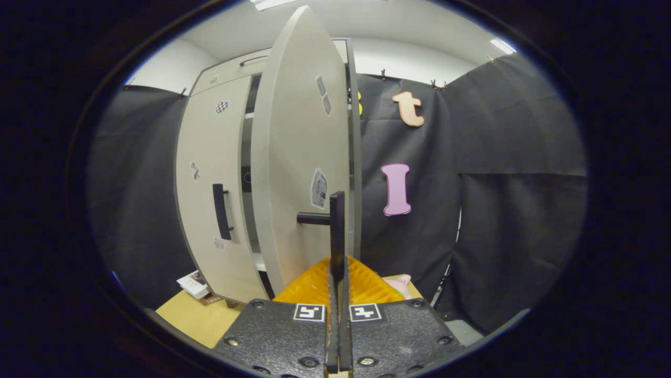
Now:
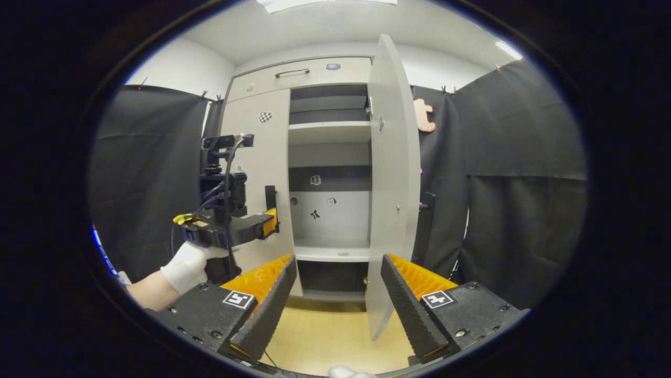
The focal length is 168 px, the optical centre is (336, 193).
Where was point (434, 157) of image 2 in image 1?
[423, 154]
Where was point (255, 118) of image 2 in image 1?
[212, 109]
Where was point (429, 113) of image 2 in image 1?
[416, 107]
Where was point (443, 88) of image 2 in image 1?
[433, 82]
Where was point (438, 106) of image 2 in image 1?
[427, 100]
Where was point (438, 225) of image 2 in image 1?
[427, 228]
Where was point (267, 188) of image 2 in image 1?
[215, 187]
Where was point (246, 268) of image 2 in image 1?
[209, 275]
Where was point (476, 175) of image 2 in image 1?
[468, 173]
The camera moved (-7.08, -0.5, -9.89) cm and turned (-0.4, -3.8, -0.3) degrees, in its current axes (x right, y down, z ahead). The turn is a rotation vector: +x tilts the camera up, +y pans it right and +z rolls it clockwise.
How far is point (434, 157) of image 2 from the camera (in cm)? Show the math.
Match in image 1: (423, 154)
Lens distortion: too large to triangulate
Depth by eye ≈ 97.3 cm
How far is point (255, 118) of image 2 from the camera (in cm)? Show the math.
Match in image 1: (212, 109)
Lens distortion: too large to triangulate
Depth by eye ≈ 44.1 cm
